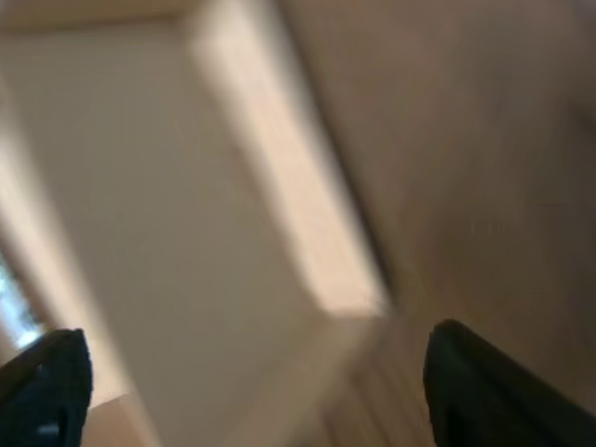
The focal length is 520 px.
In this image, is the box at pixel (112, 112) less than 100 millimeters from the tips of the fingers? Reply YES or NO.

NO

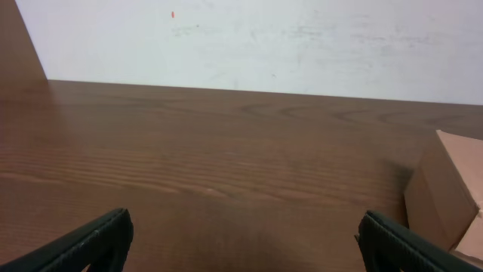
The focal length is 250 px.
In this image, is the box at pixel (443, 193) less than 460 millimeters from the tips of the fingers? Reply YES or NO.

YES

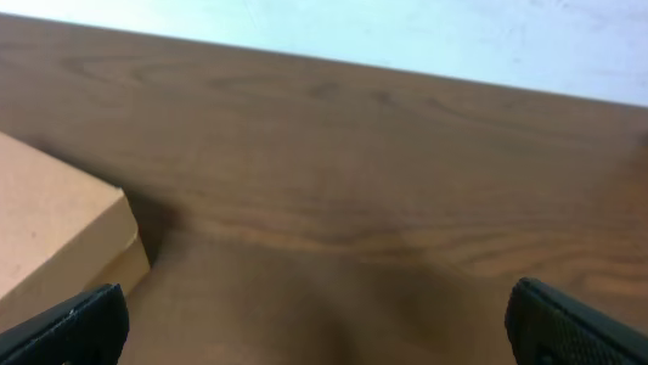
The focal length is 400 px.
In this image, is the box at pixel (34, 235) less than 500 millimeters from the tips of the fingers? Reply YES or NO.

YES

